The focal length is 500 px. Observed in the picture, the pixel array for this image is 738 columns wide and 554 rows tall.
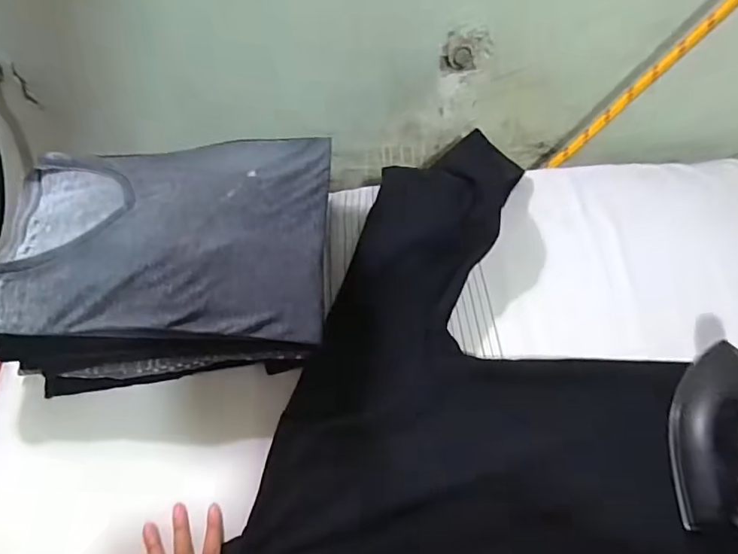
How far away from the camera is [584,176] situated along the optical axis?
69.6cm

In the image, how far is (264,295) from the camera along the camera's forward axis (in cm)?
50.4

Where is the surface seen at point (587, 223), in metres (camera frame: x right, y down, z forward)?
(0.281, -0.069, 0.648)

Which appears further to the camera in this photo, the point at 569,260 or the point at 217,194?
the point at 569,260

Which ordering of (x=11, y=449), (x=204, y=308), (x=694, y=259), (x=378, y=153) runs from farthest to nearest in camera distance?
(x=378, y=153)
(x=694, y=259)
(x=11, y=449)
(x=204, y=308)

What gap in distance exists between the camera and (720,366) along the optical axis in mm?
558

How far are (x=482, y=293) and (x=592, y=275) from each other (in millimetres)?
132

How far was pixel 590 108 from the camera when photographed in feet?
2.446

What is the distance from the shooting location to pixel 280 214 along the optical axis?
534 mm

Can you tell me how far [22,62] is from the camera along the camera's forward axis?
2.305ft

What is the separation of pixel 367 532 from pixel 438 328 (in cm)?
23.0

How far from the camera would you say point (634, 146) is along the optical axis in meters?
0.899

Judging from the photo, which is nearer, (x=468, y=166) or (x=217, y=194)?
(x=217, y=194)

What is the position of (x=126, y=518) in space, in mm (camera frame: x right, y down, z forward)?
(-260, 258, 539)

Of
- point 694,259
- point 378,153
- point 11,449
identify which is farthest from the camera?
point 378,153

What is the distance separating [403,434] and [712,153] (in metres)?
0.745

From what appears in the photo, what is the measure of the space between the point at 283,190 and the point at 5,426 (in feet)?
1.349

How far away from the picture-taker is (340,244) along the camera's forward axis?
65.6 cm

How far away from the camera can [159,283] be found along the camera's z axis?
495mm

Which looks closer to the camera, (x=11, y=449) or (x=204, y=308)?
(x=204, y=308)

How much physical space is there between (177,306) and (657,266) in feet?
1.799

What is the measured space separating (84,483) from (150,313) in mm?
206

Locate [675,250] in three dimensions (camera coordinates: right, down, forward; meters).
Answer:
(0.375, -0.033, 0.618)
